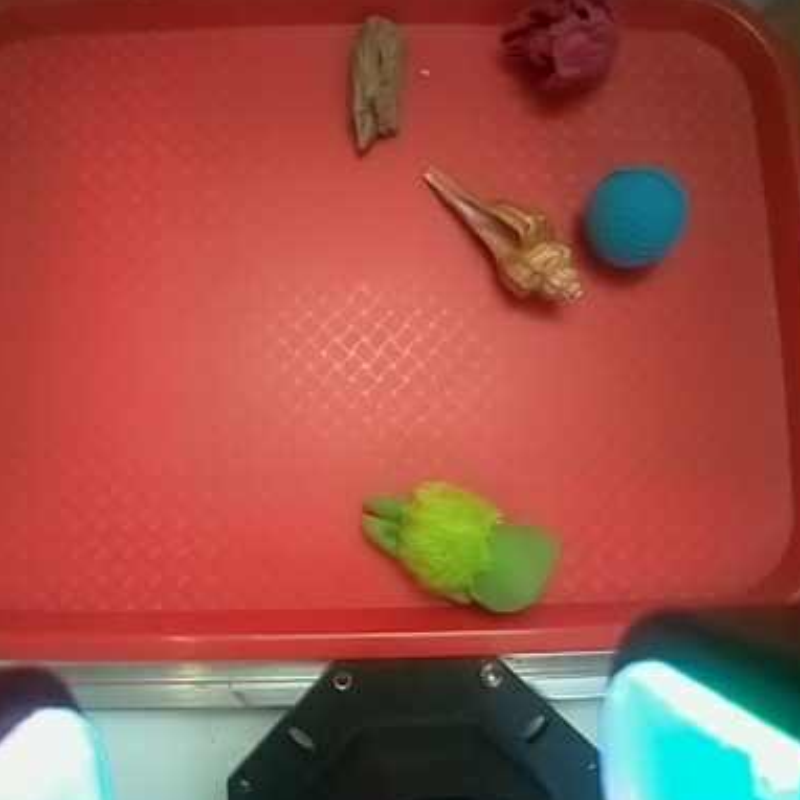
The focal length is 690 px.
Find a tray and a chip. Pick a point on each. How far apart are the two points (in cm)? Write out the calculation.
Tray: at (145, 375), depth ≈ 29.1 cm
Chip: at (378, 80), depth ≈ 29.2 cm
Gap in the image plane ≈ 16.1 cm
Depth gap = 29.2 − 29.1 = 0.1 cm
Straight-line distance = √(gap in the image plane² + depth gap²) = √(16.1² + 0.1²) = 16.1 cm
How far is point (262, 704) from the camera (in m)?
0.29
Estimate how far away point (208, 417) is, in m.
0.29
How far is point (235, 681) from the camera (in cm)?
28.9
